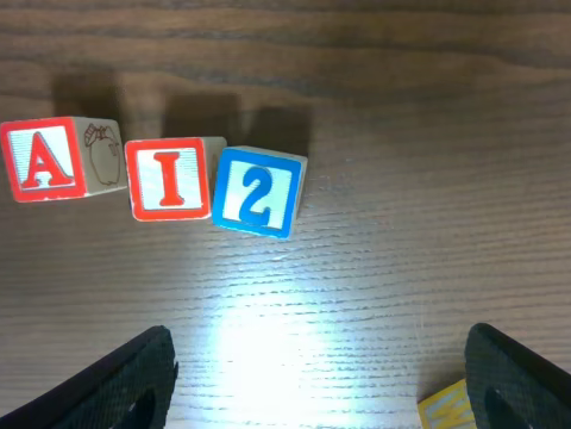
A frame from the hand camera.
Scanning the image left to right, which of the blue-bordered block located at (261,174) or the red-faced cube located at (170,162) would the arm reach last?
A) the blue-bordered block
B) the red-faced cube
A)
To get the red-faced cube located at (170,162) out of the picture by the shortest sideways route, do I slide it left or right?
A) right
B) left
B)
